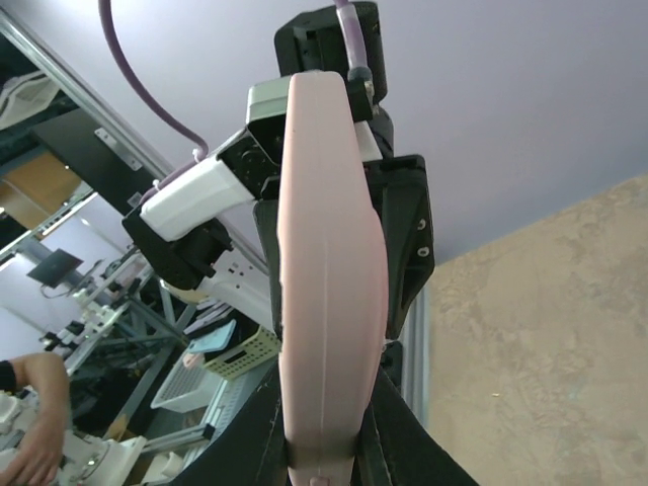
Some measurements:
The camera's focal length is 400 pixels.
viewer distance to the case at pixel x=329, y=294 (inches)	2.0
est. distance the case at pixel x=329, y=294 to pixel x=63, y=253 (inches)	152.9
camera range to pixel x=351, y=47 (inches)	9.2
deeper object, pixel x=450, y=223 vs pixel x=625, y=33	pixel x=450, y=223
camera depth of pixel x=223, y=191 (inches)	15.3
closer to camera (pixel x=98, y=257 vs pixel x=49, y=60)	pixel x=49, y=60
